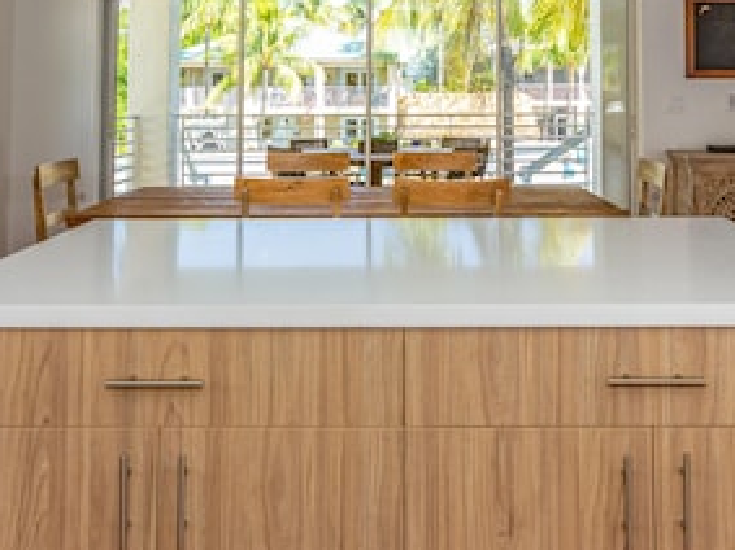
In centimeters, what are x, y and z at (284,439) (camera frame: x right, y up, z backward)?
(-12, -24, -133)

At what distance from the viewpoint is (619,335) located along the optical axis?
1293 mm

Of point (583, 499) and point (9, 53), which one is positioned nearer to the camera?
point (583, 499)

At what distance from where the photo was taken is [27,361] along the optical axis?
1.33 metres

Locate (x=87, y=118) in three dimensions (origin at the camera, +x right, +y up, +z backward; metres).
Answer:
(-1.71, 0.97, -5.50)

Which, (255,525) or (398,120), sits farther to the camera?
(398,120)

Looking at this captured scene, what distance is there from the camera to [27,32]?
5.40 metres

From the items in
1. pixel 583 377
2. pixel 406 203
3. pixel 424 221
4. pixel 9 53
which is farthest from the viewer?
pixel 9 53

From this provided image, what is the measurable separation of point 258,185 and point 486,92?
3.07 metres

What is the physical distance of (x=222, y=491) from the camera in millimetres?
1341

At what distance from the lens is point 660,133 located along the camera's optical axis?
526 cm

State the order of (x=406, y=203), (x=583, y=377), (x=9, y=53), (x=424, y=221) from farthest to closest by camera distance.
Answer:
1. (x=9, y=53)
2. (x=406, y=203)
3. (x=424, y=221)
4. (x=583, y=377)

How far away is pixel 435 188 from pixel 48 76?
3122 mm

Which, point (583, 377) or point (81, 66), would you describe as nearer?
point (583, 377)

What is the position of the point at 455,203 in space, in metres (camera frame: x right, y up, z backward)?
(0.35, 0.28, -3.45)

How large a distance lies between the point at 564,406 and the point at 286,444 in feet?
1.35

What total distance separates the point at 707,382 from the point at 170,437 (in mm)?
786

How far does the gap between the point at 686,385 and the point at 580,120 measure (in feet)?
16.6

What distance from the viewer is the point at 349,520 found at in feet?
4.38

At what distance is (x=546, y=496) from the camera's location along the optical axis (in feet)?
4.33

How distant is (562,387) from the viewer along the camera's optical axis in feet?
4.28

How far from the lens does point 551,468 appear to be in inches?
51.9

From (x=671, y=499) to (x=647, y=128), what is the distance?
4326 millimetres
